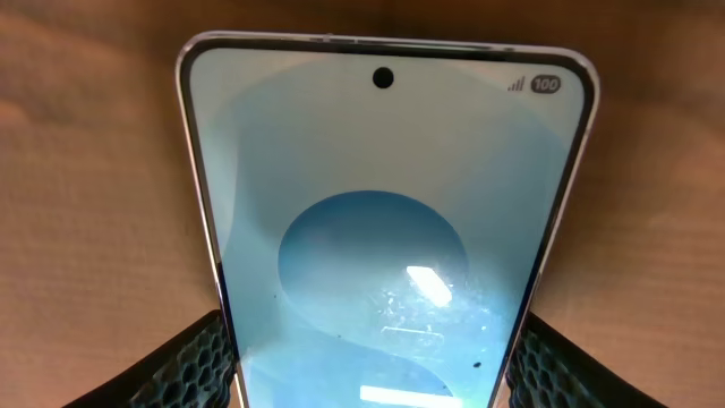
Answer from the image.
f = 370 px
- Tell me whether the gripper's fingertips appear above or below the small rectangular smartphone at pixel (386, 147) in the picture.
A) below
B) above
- A)
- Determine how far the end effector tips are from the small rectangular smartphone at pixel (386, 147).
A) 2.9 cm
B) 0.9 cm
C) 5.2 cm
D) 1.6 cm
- C)
